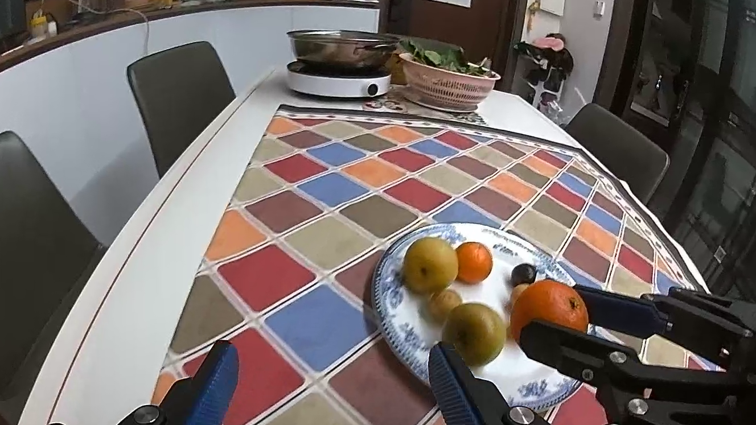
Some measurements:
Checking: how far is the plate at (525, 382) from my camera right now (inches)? 8.9 inches.
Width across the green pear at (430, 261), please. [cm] 4.6 centimetres.
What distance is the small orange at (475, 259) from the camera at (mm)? 299 millimetres.
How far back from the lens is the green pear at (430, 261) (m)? 0.278 metres.
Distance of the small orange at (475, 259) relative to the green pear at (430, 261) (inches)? 2.1 inches.
